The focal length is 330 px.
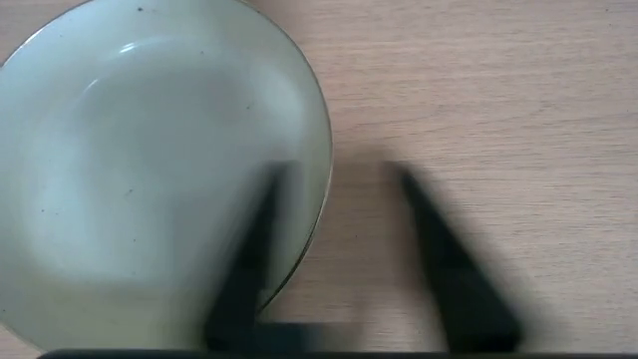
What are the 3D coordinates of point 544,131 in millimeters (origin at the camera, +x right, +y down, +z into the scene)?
(100, -21, 140)

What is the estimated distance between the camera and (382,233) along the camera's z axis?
0.138m

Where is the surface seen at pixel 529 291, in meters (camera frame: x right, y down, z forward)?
(0.086, 0.045, 0.128)

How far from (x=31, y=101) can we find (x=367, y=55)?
14.9 centimetres

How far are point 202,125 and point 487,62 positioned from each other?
0.436 feet

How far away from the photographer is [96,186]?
13.9 cm

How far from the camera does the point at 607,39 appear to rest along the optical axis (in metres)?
0.145

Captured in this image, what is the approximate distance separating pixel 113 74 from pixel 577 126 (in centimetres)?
20.7

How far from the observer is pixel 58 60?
13.7 cm

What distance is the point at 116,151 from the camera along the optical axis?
0.464 ft

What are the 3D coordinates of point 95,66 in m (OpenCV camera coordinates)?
(-0.098, -0.051, 0.143)

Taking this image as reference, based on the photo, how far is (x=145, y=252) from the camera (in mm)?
133

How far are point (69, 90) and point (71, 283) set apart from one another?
0.083 m

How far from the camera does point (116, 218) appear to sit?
137 millimetres

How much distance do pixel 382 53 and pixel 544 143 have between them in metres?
0.082

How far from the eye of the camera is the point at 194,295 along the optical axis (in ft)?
0.418

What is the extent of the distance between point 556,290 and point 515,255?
0.064ft

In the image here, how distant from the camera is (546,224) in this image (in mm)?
132
